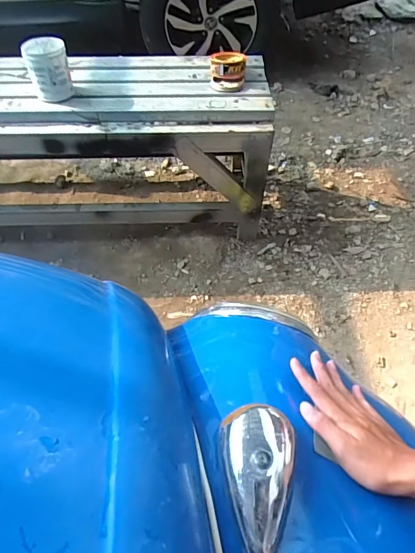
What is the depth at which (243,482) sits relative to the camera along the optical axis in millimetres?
363

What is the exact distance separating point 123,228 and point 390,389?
3.425 ft

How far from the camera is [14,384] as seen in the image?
0.35 meters

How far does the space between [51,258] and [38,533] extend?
4.262 ft

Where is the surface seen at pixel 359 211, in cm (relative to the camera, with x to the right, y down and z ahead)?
(61.1, -26.2, 164.0)

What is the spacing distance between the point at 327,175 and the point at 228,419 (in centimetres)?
156.1

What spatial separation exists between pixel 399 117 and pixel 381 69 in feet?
1.45

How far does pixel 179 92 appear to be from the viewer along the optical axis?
1188 millimetres

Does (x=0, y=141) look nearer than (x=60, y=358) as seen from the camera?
No

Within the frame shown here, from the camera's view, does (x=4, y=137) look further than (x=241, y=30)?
No

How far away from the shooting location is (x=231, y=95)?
3.909ft

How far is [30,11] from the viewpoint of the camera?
1.70 metres

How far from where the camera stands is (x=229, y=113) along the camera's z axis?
1.16 m

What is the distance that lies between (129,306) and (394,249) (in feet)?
4.01

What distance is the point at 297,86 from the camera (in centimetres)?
212.0

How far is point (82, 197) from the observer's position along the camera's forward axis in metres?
1.62

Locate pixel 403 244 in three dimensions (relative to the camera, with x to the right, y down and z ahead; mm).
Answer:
(739, -120, 1540)

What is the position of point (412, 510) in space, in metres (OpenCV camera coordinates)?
(0.196, 0.224, 0.393)

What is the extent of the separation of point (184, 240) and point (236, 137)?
468 mm

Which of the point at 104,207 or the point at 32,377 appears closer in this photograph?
the point at 32,377

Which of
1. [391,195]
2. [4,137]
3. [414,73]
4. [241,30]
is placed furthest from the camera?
[414,73]

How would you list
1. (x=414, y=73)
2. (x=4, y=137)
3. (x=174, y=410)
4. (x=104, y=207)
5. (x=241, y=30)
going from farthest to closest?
(x=414, y=73), (x=241, y=30), (x=104, y=207), (x=4, y=137), (x=174, y=410)

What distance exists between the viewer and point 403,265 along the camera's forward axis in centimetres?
147.7
